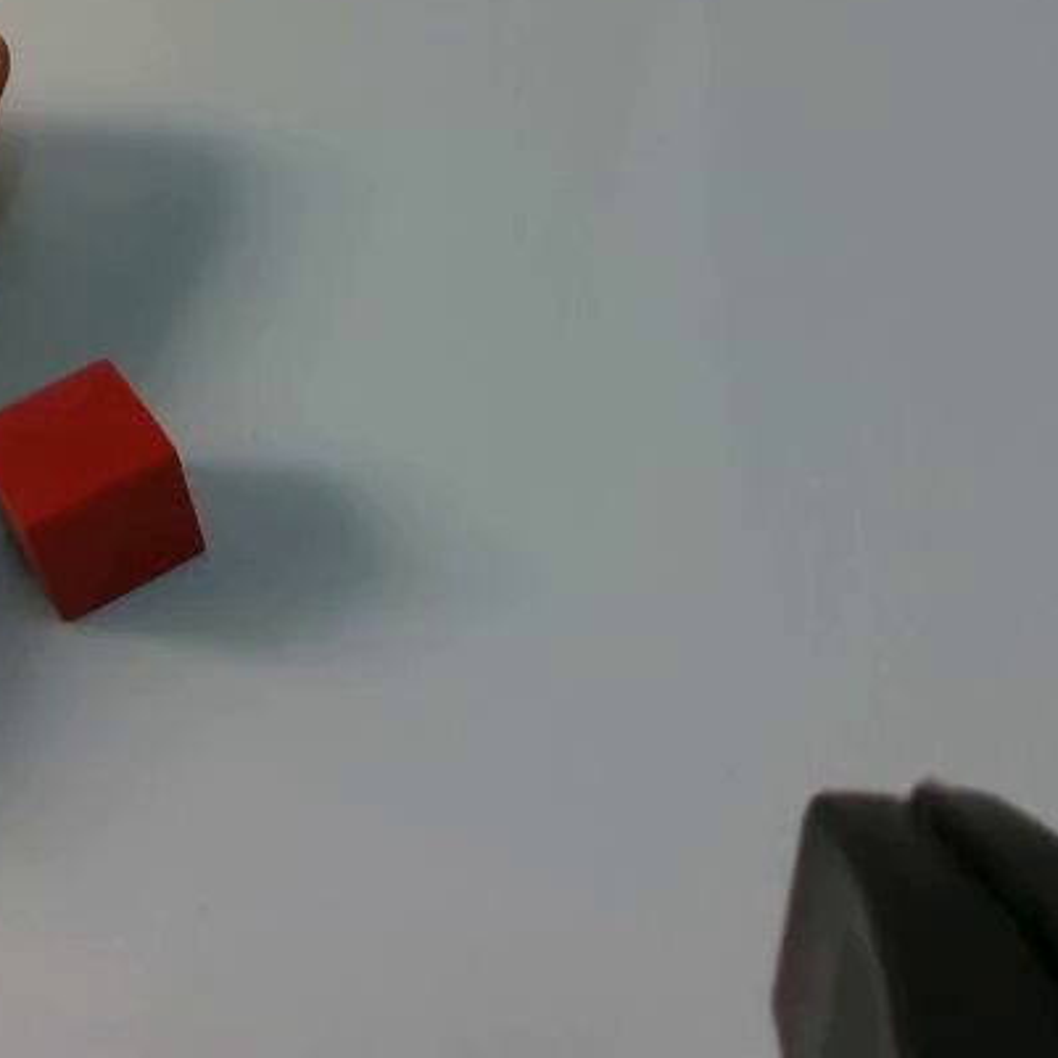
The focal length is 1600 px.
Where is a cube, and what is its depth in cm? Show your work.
Pixel: (83, 476)
Endpoints: (41, 388), (141, 582)
Apparent size = √((141 − 41)² + (582 − 388)²) = 218 px
Real size ≈ 6.7 cm
Depth = focal length × real size / apparent size = 1600 × 6.7 / 218 = 49.2 cm
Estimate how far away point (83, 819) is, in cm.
44.9
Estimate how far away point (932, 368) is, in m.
0.509
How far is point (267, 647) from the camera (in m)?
0.477
